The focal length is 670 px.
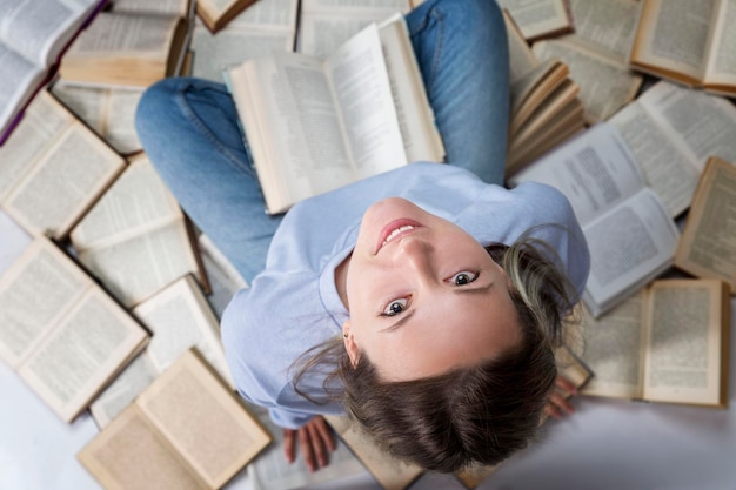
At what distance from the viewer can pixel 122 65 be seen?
54.2 inches

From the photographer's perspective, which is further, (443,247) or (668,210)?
(668,210)

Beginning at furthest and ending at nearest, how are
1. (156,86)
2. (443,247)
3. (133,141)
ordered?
1. (133,141)
2. (156,86)
3. (443,247)

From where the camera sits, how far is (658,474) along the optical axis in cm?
127

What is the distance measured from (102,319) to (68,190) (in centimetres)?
28

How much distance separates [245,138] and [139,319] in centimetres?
46

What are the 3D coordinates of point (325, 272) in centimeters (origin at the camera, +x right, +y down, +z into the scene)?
(-6, 3, 87)

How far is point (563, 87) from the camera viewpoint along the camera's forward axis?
4.18 ft

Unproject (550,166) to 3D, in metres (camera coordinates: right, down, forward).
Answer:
(0.37, -0.16, 1.35)

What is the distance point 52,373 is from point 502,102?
101 cm

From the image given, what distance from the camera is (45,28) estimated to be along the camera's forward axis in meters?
1.35

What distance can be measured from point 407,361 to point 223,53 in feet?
3.35

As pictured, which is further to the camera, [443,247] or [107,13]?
[107,13]

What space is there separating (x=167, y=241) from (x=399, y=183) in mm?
570

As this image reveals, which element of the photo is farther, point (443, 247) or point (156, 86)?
point (156, 86)

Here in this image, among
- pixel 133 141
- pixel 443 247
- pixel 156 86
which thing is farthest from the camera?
pixel 133 141

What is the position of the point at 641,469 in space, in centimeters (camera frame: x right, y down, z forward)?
(52, 42, 127)

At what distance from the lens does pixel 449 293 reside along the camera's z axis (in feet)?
2.14

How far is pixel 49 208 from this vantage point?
139 cm

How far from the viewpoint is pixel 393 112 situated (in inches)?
44.3

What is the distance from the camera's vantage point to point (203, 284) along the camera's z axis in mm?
1351

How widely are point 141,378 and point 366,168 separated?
0.62 meters

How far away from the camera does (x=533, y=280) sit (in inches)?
30.9
